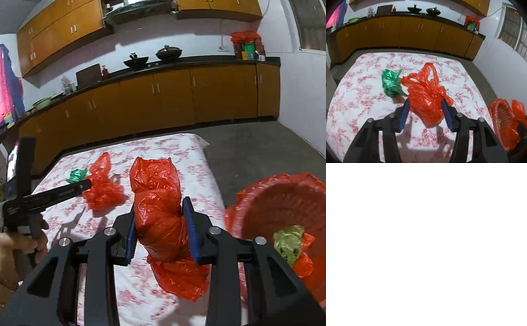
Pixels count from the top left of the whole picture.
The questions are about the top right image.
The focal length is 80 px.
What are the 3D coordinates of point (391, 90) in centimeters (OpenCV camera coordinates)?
(-7.6, 1.8, 15.7)

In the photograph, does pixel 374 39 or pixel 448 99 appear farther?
pixel 374 39

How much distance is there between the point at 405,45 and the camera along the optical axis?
1396mm

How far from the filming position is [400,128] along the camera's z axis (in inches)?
2.46

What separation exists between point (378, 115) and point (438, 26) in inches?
61.58

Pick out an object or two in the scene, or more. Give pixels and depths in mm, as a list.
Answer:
- green wad [391,84]: 165 mm
- loose orange bag [426,92]: 144 mm

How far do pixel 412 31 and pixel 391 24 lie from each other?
441 mm

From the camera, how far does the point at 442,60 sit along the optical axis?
14.01 inches

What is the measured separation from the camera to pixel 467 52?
162.8cm

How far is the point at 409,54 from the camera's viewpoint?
34.0cm

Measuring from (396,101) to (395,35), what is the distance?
58.38 inches

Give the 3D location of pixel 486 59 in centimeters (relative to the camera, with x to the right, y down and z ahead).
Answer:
(142.4, -53.4, 134.4)

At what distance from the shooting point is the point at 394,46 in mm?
1387

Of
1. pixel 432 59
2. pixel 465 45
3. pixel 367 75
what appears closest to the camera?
pixel 367 75

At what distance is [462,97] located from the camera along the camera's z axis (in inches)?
8.72

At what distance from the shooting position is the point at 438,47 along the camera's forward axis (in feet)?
4.947

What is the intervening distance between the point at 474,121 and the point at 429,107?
0.080 metres

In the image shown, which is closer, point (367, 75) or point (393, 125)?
point (393, 125)
